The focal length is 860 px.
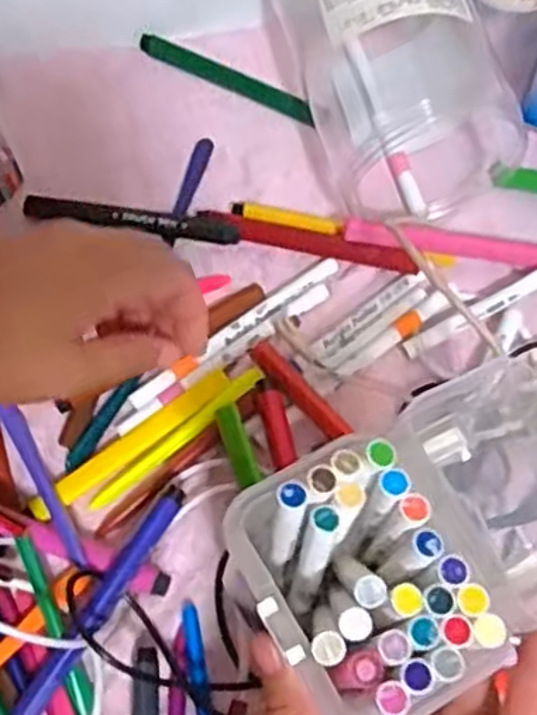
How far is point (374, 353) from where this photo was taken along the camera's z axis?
46.0cm

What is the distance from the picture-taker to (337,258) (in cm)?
48.3

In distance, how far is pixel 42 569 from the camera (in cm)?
41.0

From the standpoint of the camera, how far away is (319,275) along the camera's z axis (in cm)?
47.9

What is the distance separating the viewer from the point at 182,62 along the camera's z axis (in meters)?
0.538

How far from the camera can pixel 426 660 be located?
254 mm

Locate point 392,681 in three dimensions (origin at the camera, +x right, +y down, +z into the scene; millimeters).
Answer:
(36, 95, 250)

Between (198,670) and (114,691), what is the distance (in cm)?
4.7

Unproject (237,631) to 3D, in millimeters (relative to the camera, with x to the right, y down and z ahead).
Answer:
(-15, 130, 402)

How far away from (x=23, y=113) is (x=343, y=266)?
0.233m

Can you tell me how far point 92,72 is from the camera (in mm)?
549

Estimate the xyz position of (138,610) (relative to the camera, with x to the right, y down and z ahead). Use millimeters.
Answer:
(-64, 124, 414)

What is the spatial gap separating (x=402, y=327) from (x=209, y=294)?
0.107 metres

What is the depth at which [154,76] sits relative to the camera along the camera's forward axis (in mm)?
542

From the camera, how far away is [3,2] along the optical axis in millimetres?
577

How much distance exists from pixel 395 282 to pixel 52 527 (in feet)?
0.730
